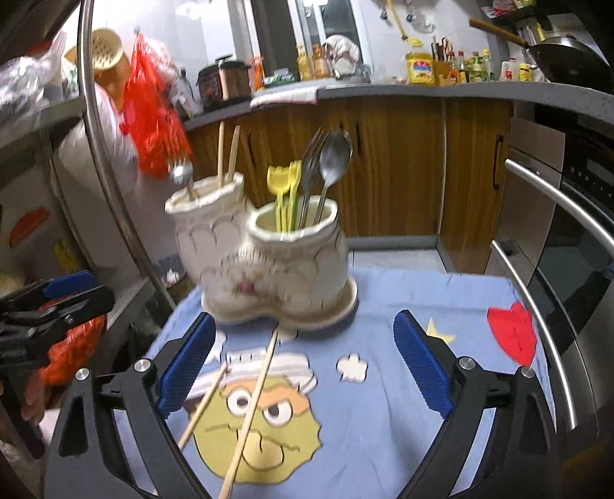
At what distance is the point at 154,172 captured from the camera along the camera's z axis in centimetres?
76.7

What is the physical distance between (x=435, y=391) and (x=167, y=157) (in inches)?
39.46

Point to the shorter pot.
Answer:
(297,229)

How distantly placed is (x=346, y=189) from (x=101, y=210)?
979 mm

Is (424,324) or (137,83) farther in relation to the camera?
(137,83)

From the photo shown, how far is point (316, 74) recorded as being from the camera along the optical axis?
1220 millimetres

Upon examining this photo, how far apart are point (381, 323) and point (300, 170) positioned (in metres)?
0.176

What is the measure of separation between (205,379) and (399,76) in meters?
1.528

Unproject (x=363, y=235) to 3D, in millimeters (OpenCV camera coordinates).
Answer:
(275, -69, 1154)

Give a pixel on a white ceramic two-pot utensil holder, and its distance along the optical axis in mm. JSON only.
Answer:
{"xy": [266, 264], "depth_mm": 202}

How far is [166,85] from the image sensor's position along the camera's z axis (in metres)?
0.677

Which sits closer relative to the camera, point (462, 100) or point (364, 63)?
point (462, 100)

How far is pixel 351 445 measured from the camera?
0.456 feet

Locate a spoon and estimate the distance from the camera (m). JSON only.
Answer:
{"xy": [333, 163], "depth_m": 0.217}

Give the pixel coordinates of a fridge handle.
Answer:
(558,193)

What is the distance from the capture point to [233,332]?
255mm

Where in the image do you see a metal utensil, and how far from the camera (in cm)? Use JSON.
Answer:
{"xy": [182, 174], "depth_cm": 23.5}

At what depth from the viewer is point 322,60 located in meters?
1.158

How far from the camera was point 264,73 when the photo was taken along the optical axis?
1312 millimetres

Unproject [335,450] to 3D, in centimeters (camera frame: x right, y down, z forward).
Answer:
(2.3, 15.5, 13.8)

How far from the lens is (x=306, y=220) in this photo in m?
0.239

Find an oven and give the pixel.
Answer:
(560, 229)

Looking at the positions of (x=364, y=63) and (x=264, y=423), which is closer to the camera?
(x=264, y=423)
